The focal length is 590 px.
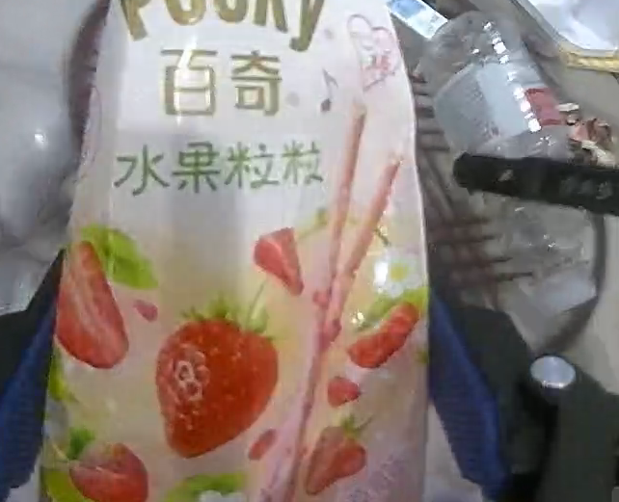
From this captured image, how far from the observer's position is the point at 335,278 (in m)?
0.100

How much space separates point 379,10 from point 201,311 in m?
0.066

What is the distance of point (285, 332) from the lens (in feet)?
0.308

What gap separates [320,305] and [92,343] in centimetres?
3.7

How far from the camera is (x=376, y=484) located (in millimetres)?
109

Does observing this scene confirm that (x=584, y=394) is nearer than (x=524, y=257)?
Yes

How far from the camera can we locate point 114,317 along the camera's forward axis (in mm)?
85

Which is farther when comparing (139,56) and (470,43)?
(470,43)

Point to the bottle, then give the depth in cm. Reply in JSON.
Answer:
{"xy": [491, 100], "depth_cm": 30.1}

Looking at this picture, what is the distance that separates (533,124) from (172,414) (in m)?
0.255

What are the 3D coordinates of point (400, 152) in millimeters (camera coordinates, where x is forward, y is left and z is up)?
(108, -17, 18)

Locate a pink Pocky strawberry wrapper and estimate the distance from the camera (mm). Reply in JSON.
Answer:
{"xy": [241, 233], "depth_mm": 88}

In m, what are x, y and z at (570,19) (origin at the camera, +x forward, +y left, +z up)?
(0.644, -0.330, 0.265)

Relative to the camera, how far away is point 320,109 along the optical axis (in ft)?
0.312

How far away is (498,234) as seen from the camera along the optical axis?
403mm

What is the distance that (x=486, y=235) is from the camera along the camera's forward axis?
397mm

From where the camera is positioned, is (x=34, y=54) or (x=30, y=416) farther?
(x=34, y=54)

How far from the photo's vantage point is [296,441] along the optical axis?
0.332ft

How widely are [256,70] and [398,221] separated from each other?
0.038m
